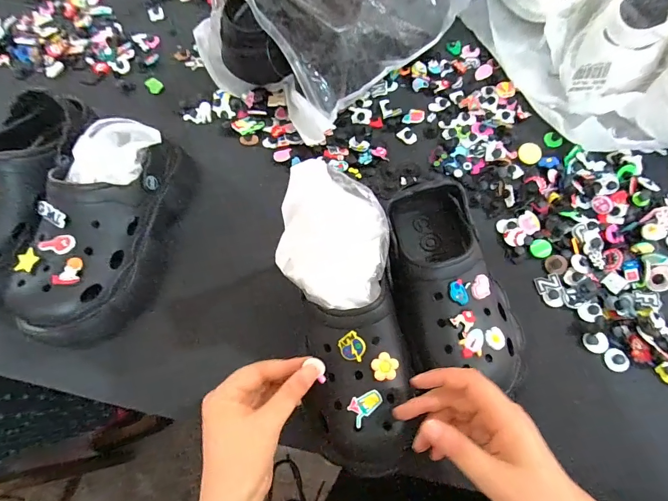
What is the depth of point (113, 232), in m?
0.362
